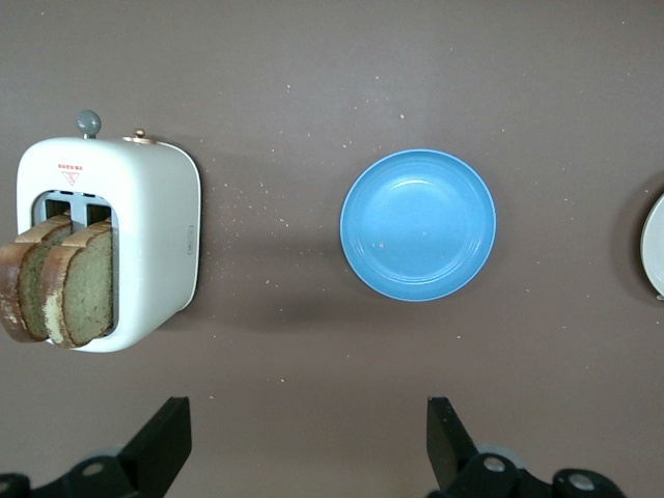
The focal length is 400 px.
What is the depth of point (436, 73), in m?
0.499
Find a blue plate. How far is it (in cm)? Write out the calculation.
Location: (418, 213)
Edge pixels: (340, 225), (495, 225)
Span in pixels = 495 - 340 = 155 px
Real span: about 19.9 cm
Depth = focal length * real span / span in pixels = 400 * 19.9 / 155 = 51.4 cm
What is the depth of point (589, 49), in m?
0.486
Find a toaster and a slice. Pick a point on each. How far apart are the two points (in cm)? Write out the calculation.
Toaster: pixel (137, 181), depth: about 39.3 cm
Slice: pixel (77, 275), depth: about 35.2 cm
Difference in the image plane: about 9.7 cm
Depth difference = 39.3 - 35.2 = 4.1 cm
Total distance = sqrt(difference in the image plane^2 + depth difference^2) = sqrt(9.7^2 + 4.1^2) = 10.5 cm
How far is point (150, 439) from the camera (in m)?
0.119
